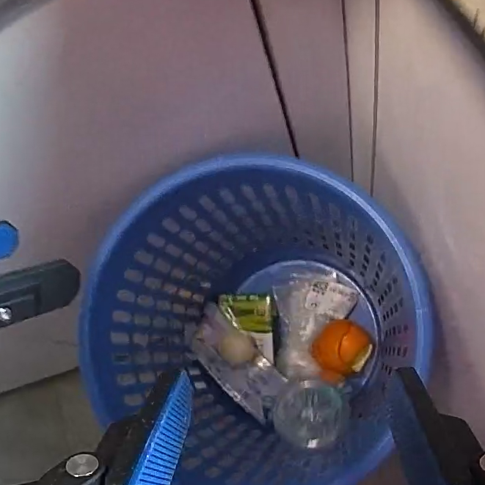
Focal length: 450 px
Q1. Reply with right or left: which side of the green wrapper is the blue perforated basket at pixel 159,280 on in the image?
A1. left

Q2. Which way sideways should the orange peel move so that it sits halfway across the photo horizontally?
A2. left

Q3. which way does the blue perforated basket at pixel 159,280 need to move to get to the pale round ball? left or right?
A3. right

